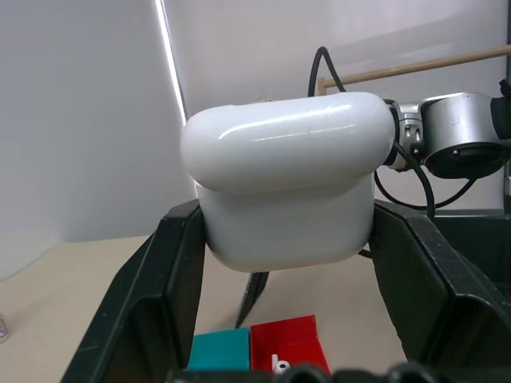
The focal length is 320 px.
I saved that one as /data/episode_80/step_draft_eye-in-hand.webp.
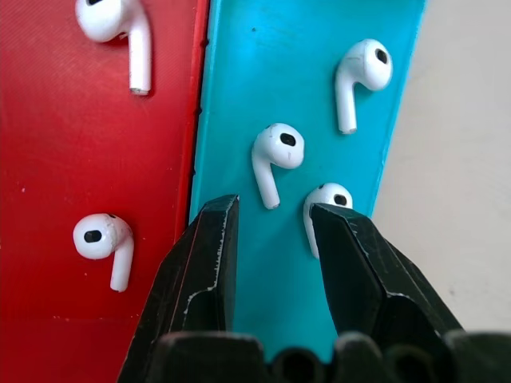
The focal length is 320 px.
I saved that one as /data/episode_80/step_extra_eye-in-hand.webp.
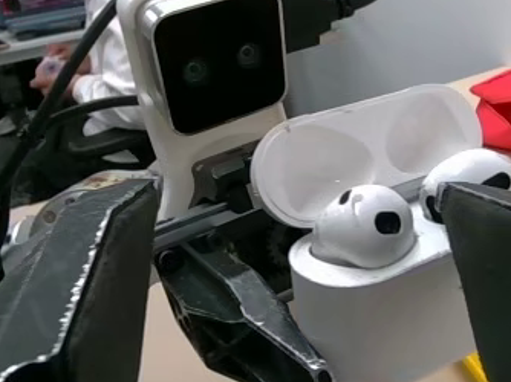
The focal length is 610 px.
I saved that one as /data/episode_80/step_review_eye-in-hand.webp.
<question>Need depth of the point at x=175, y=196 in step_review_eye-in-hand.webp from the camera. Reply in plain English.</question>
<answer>The distance from the camera to the point at x=175, y=196 in step_review_eye-in-hand.webp is 20.5 cm.</answer>
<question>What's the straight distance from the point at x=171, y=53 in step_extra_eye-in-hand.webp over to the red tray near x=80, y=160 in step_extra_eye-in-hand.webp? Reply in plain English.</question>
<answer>The straight-line distance between the point at x=171, y=53 in step_extra_eye-in-hand.webp and the red tray near x=80, y=160 in step_extra_eye-in-hand.webp is 4.5 cm.</answer>
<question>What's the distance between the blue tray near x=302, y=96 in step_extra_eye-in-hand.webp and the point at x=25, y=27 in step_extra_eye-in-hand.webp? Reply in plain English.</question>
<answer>The actual distance between the blue tray near x=302, y=96 in step_extra_eye-in-hand.webp and the point at x=25, y=27 in step_extra_eye-in-hand.webp is close to 8.6 cm.</answer>
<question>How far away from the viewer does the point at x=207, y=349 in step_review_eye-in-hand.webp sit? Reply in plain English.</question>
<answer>The point at x=207, y=349 in step_review_eye-in-hand.webp is at a depth of 14.8 cm.</answer>
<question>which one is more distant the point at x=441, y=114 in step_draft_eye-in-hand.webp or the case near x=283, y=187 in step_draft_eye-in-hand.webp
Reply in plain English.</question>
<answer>Between the point at x=441, y=114 in step_draft_eye-in-hand.webp and the case near x=283, y=187 in step_draft_eye-in-hand.webp, the greater distance from the camera belongs to the point at x=441, y=114 in step_draft_eye-in-hand.webp.</answer>
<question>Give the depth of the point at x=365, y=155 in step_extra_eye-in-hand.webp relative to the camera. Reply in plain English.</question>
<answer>The range from the camera to the point at x=365, y=155 in step_extra_eye-in-hand.webp is 11.8 cm.</answer>
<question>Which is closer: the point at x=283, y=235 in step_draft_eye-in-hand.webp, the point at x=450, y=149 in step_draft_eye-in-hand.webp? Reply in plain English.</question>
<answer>In the depth comparison of the point at x=283, y=235 in step_draft_eye-in-hand.webp and the point at x=450, y=149 in step_draft_eye-in-hand.webp, the closer one is the point at x=283, y=235 in step_draft_eye-in-hand.webp.</answer>
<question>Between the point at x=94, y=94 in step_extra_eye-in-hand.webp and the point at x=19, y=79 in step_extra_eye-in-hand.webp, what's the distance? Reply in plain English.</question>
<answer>The Euclidean distance from the point at x=94, y=94 in step_extra_eye-in-hand.webp to the point at x=19, y=79 in step_extra_eye-in-hand.webp measures 2.1 cm.</answer>
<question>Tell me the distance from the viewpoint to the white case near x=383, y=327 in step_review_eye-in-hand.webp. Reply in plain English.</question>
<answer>The distance between the lens and the white case near x=383, y=327 in step_review_eye-in-hand.webp is 12.1 cm.</answer>
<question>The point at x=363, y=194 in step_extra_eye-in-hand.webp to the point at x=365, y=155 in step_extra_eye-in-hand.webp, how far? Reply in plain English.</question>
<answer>Measured in 3D, the distance from the point at x=363, y=194 in step_extra_eye-in-hand.webp to the point at x=365, y=155 in step_extra_eye-in-hand.webp is 1.4 cm.</answer>
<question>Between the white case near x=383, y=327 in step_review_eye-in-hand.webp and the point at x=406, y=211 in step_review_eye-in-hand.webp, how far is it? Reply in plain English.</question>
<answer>The point at x=406, y=211 in step_review_eye-in-hand.webp and the white case near x=383, y=327 in step_review_eye-in-hand.webp sit about 2.4 cm from each other.</answer>
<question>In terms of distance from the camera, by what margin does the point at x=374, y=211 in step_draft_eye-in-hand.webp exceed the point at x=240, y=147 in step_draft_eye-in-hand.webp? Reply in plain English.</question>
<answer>From the camera, the point at x=374, y=211 in step_draft_eye-in-hand.webp is more distant than the point at x=240, y=147 in step_draft_eye-in-hand.webp by 2.3 cm.</answer>
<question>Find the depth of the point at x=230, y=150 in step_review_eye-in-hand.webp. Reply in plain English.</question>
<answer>From the lens, the point at x=230, y=150 in step_review_eye-in-hand.webp is about 20.5 cm away.</answer>
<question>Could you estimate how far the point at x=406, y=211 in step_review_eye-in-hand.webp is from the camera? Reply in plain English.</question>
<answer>The photo places the point at x=406, y=211 in step_review_eye-in-hand.webp at a depth of 11.9 cm.</answer>
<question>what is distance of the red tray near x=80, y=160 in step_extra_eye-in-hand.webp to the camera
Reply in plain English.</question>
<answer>In camera coordinates, the red tray near x=80, y=160 in step_extra_eye-in-hand.webp has a depth of 10.1 cm.</answer>
